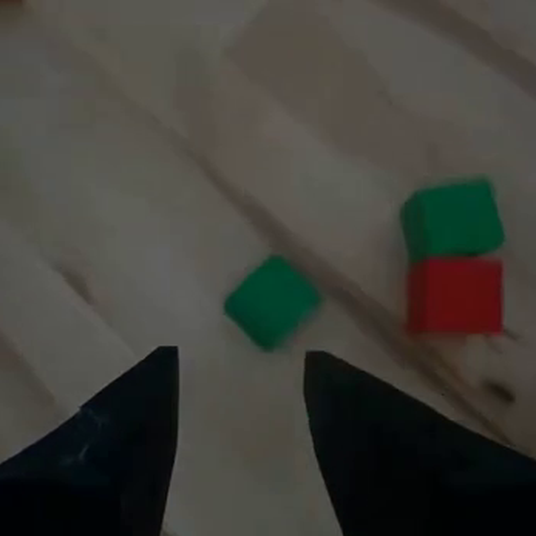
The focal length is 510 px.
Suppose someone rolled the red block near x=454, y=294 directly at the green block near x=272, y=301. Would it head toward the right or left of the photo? Left.
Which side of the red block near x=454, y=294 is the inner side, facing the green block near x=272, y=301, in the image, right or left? Left.
